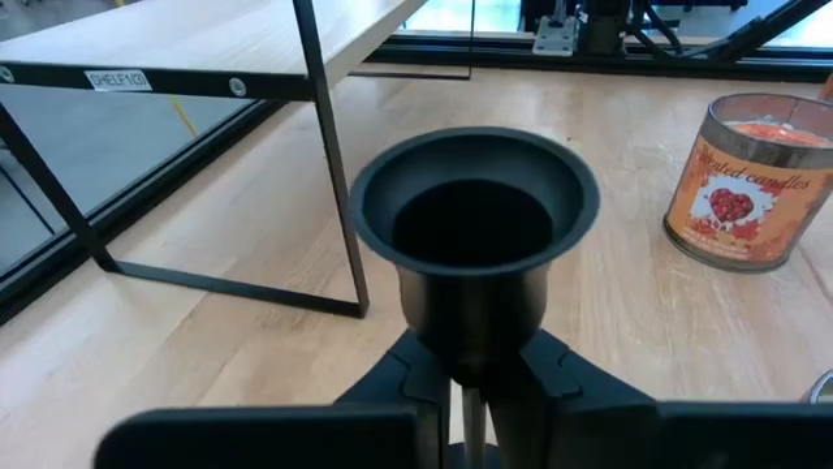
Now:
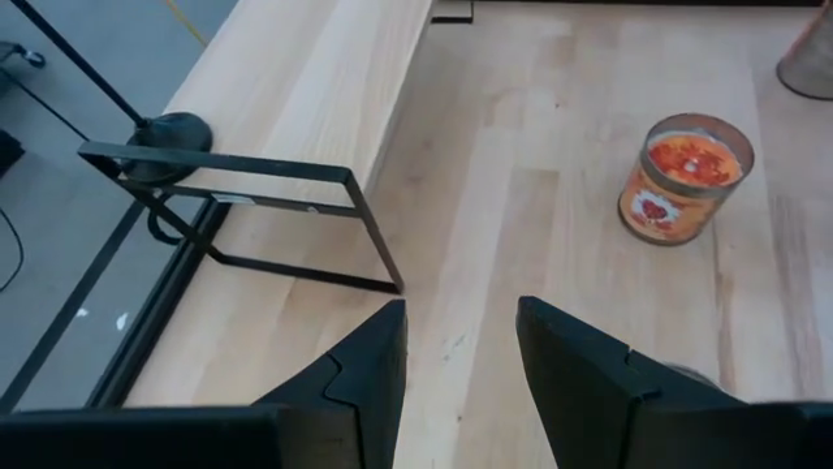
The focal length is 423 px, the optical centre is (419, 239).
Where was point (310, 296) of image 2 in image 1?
[223, 315]
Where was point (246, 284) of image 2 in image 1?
[132, 296]
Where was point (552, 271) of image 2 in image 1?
[590, 296]
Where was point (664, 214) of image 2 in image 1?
[748, 208]
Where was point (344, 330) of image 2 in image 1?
[263, 363]
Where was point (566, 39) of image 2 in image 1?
[573, 94]
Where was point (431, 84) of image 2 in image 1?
[424, 118]
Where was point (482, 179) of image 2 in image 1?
hidden
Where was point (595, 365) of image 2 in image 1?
on the gripper
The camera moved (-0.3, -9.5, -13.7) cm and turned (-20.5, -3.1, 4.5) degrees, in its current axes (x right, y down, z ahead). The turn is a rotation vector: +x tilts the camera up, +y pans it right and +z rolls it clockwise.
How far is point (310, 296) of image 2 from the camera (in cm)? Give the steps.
Match in image 1: (223, 315)
Lens distortion: small
Corrected for the turn = (223, 315) rotated by (20.5, 3.1, -4.5) degrees = (252, 176)
Shift in y = 176 - 296 = -120 px
Pixels from centre = 176 - 239 = -63 px
Depth = (focal length * move down - pixels from centre * move ahead) / shift = (423 * (-9.5) - (-63) * (-13.7)) / (-120) = (-4018.5 - 863.1) / (-120) = -4881.6 / (-120) = 40.7 cm
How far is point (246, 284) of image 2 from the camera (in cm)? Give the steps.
Match in image 1: (132, 296)
Lens distortion: small
Corrected for the turn = (132, 296) rotated by (20.5, 3.1, -4.5) degrees = (162, 165)
Shift in y = 165 - 284 = -119 px
Pixels from centre = 165 - 239 = -74 px
Depth = (focal length * move down - pixels from centre * move ahead) / shift = (423 * (-9.5) - (-74) * (-13.7)) / (-119) = (-4018.5 - 1013.8) / (-119) = -5032.3 / (-119) = 42.3 cm
